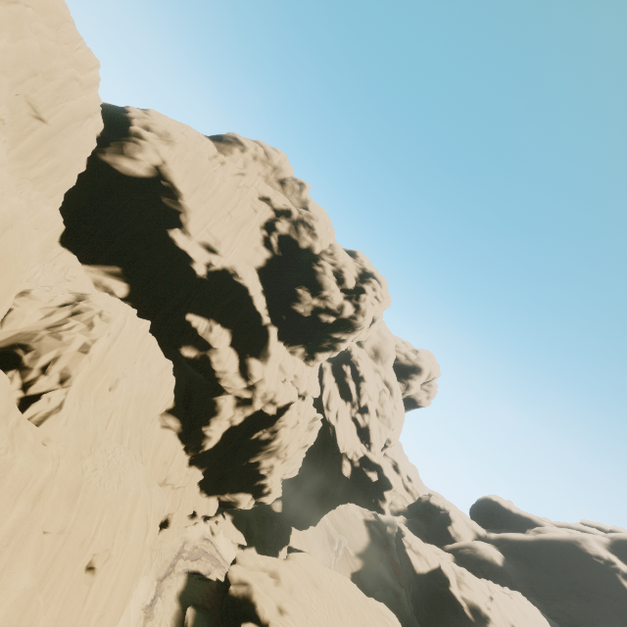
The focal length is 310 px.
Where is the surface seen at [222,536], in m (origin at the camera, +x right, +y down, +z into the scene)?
(-11.26, 27.68, 38.94)

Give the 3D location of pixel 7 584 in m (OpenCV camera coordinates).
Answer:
(-8.16, 7.22, 8.36)

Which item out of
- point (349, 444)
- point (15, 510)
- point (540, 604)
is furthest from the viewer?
point (540, 604)

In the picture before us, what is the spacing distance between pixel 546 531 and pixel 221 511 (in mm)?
85020

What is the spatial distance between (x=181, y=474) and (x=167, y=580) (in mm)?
7792

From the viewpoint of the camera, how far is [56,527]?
40.4ft

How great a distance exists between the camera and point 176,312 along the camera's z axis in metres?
32.5

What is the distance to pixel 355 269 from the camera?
4525 cm

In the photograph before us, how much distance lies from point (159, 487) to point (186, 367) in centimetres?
1239

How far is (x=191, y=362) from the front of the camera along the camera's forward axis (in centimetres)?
3200

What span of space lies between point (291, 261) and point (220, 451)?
2456cm

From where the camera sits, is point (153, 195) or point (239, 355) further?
point (239, 355)

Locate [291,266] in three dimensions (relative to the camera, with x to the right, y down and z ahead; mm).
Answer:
(-2964, -6258, 42156)

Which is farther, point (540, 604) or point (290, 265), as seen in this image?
point (540, 604)

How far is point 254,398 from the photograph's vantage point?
109 ft

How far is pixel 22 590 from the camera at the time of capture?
8.55 meters

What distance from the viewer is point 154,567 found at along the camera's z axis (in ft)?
84.7

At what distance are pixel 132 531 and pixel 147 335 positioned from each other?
15.2m

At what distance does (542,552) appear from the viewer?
237 ft

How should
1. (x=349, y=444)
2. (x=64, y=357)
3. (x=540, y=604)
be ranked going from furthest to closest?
(x=540, y=604)
(x=349, y=444)
(x=64, y=357)

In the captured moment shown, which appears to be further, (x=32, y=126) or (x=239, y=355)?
(x=239, y=355)

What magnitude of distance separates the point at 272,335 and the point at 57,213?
71.0 feet

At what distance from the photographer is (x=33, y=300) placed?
18984 mm
